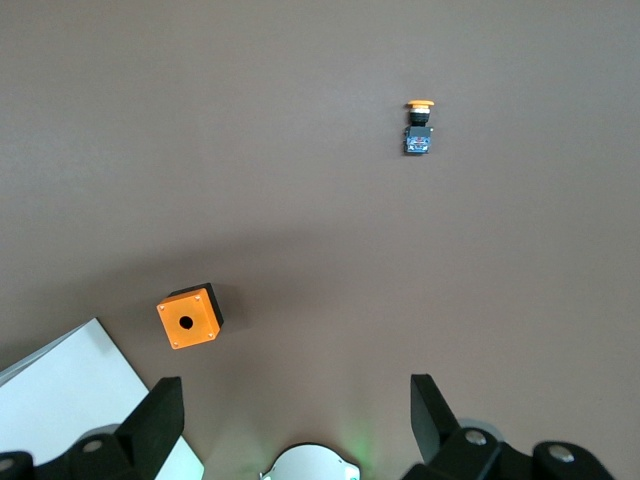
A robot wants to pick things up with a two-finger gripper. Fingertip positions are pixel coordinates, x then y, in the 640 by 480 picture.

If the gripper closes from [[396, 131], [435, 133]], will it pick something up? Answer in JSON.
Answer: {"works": true}

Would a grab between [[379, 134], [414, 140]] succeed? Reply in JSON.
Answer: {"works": false, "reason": "finger_hits_object"}

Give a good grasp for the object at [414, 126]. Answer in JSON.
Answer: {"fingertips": [[399, 126], [434, 129]]}

